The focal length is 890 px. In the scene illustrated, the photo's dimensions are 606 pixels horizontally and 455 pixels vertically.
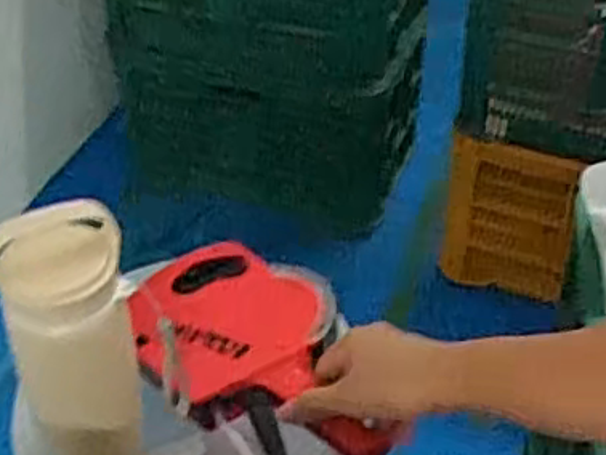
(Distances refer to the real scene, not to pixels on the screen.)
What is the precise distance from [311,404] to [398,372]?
0.069 m

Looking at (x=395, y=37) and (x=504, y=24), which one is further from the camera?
(x=395, y=37)

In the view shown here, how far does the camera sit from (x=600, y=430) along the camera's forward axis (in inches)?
18.64

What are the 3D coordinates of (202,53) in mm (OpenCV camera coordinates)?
(-159, -278, 1439)

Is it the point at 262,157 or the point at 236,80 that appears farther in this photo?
the point at 262,157

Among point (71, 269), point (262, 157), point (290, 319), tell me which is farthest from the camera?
point (262, 157)

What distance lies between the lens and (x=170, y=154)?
1.632 metres

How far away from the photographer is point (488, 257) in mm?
1415

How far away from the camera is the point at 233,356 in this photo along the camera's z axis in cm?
62.5

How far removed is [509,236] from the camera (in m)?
1.390

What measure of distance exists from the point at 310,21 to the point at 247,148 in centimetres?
31.0

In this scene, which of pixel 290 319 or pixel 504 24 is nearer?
pixel 290 319

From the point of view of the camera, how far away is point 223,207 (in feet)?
5.609

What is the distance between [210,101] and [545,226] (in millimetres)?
611

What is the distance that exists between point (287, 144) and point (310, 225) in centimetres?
15.4

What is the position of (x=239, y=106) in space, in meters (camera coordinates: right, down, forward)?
(-0.111, -0.213, 1.581)

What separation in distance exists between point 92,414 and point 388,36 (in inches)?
46.33

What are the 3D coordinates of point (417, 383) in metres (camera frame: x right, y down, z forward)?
(0.070, 0.095, 0.536)

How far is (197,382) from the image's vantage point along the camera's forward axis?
61.7 centimetres

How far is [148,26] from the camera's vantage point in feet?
4.564

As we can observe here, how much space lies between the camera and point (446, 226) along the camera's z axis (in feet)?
4.538

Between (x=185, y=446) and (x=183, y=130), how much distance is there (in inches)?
41.37

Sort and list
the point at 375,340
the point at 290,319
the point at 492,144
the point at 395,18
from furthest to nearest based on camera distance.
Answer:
the point at 395,18 > the point at 492,144 > the point at 290,319 > the point at 375,340
